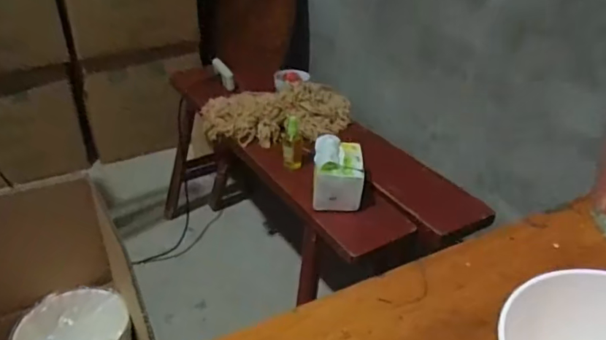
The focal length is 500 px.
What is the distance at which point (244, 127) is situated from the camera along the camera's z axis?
47.81 inches

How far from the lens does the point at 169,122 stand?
2117mm

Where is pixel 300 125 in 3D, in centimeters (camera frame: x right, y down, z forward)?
(-0.6, -10.7, 120.5)

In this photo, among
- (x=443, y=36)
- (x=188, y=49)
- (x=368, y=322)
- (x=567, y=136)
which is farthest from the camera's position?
(x=188, y=49)

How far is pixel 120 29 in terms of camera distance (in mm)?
1858

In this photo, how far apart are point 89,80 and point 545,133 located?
152.0 centimetres

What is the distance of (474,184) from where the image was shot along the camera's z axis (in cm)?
124.5

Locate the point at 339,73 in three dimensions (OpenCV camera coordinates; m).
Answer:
(0.114, -0.306, 1.576)

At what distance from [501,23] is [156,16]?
1.362 meters

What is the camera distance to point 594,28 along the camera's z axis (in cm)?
89.5

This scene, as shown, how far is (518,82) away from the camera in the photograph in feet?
3.492

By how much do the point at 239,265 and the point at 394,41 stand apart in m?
0.786

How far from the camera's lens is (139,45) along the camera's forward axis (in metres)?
1.938

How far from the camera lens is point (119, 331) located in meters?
0.762

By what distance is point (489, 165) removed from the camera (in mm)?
1192

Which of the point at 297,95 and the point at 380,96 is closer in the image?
the point at 297,95

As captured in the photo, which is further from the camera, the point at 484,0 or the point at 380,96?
the point at 380,96

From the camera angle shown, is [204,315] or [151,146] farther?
[151,146]

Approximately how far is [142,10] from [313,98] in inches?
38.67

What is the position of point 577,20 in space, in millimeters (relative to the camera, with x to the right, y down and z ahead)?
(505, -274, 915)

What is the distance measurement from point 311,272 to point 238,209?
75.2cm

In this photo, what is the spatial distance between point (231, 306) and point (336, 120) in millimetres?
592

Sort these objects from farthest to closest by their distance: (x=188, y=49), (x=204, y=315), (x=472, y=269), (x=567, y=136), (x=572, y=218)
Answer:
(x=188, y=49), (x=204, y=315), (x=567, y=136), (x=572, y=218), (x=472, y=269)
